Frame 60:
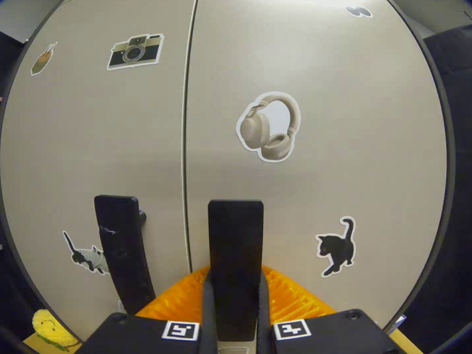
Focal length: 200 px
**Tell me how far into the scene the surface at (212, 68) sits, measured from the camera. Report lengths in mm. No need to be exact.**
135

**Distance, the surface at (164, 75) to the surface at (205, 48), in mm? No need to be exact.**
44

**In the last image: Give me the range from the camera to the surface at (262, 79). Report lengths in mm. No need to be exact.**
139

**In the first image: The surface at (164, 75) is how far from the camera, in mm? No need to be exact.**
131

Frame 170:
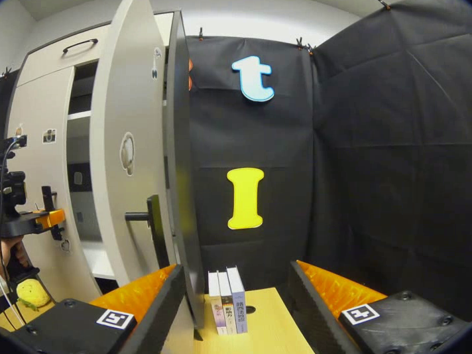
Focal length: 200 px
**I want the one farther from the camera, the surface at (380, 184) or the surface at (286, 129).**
surface at (286, 129)

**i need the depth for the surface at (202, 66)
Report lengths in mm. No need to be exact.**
683

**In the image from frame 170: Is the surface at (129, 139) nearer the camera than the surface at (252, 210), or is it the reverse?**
surface at (129, 139)

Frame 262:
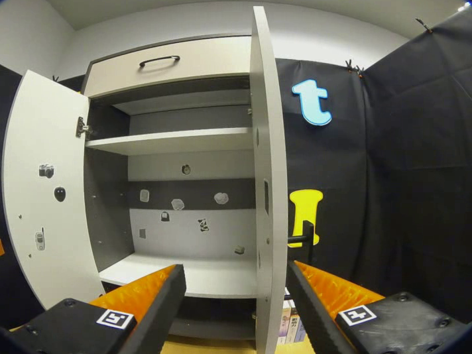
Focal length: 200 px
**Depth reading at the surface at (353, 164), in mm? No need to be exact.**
776

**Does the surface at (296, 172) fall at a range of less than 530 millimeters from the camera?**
no

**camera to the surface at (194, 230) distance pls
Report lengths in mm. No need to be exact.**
649

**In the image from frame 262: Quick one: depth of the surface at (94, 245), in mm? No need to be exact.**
432

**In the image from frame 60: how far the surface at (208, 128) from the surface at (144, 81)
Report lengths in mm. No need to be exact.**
72

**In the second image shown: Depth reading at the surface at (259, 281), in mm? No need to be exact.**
878

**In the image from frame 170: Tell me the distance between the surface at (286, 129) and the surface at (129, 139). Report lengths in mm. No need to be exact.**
690

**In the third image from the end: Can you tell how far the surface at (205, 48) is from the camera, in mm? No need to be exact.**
132

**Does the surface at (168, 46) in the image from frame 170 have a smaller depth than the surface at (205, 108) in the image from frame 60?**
no

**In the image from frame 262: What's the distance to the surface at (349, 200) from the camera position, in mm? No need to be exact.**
783

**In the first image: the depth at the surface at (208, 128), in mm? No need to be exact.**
139

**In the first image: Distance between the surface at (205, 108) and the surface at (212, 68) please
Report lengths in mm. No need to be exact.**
41

